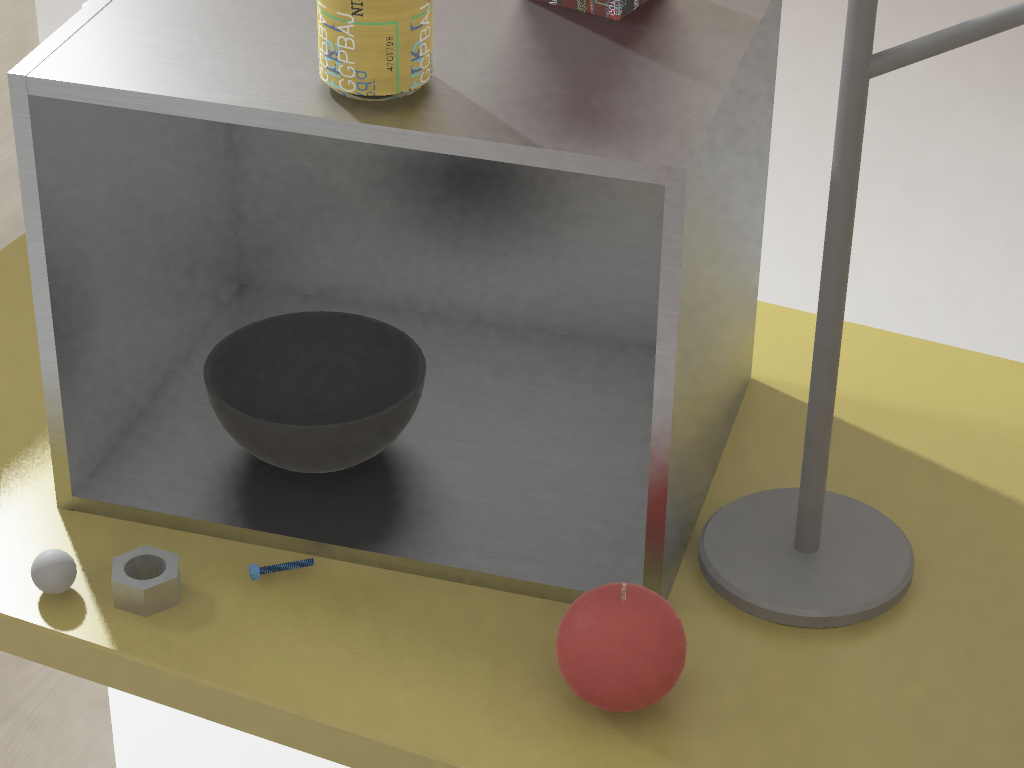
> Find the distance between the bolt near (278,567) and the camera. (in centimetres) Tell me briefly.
Around 136 centimeters.
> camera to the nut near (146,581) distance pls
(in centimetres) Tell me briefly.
Approximately 132 centimeters.
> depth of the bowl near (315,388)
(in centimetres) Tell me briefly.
Roughly 149 centimeters.
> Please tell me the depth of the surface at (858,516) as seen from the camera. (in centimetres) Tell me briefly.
The depth is 139 centimeters.
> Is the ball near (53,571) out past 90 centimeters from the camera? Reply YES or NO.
YES
